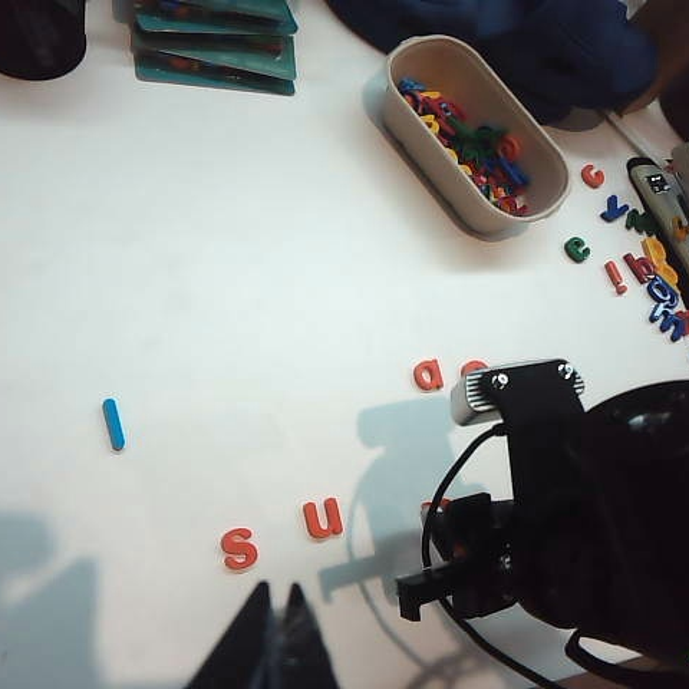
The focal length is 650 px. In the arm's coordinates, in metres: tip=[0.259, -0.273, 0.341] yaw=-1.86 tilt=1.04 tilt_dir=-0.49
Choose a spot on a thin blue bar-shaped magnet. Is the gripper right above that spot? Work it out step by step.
Thin blue bar-shaped magnet: at (116, 437)
Spot straight below the gripper: (127, 670)
Gap right in the image ≈ -0.030 m
Gap up in the image ≈ 0.125 m
Image right, in the arm's axes = (cos(yaw), sin(yaw)) = (cos(-1.86), sin(-1.86)) = (-0.285, -0.958)
Image up, in the arm's axes = (-sin(yaw), cos(yaw)) = (0.958, -0.285)
Move = gap right · image right + gap up · image up = -0.030 · (-0.285, -0.958) + 0.125 · (0.958, -0.285) = (0.128, -0.007) m
New position = tip + move = (0.259, -0.273) + (0.128, -0.007) = (0.387, -0.280) m
Distance to move = √(0.128² + (-0.007)²) = 0.128 m
Lined up (within 0.02 m)? 0.128 ≥ 0.02, so no
